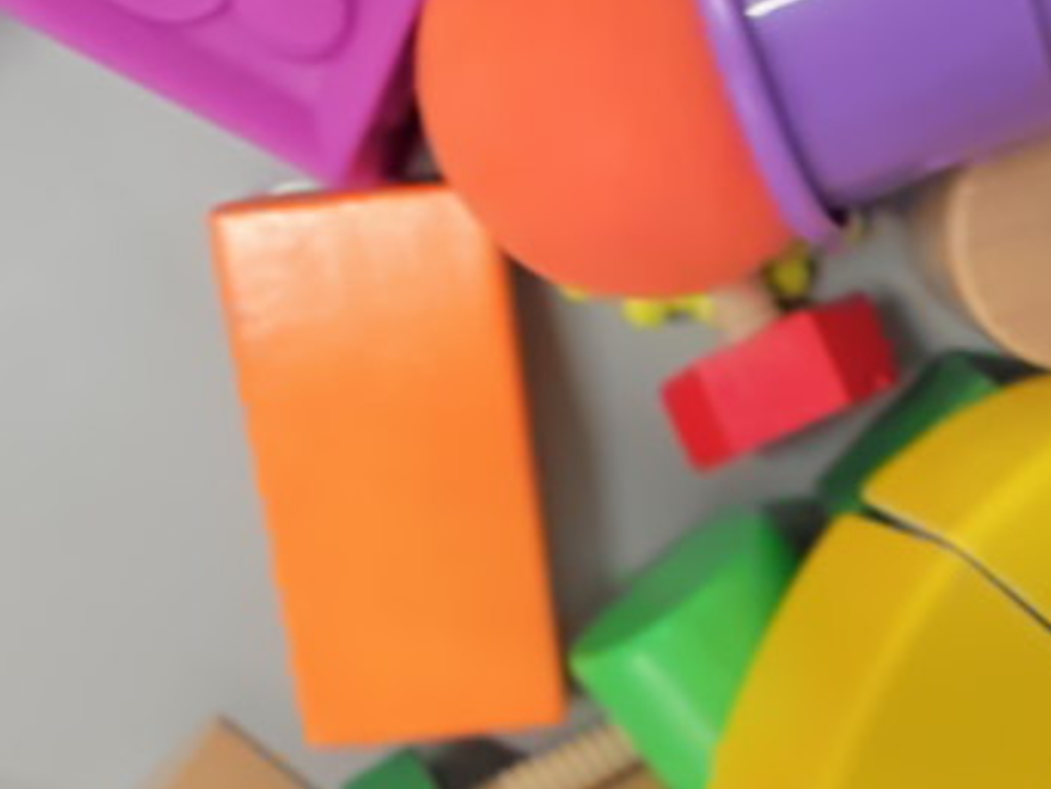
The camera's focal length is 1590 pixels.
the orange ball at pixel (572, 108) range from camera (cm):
19.2
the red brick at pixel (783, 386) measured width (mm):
16
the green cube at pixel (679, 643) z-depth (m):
0.242
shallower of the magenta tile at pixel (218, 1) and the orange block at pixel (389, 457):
magenta tile
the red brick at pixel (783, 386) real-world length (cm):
3.5
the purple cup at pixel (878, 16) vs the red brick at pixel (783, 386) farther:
red brick
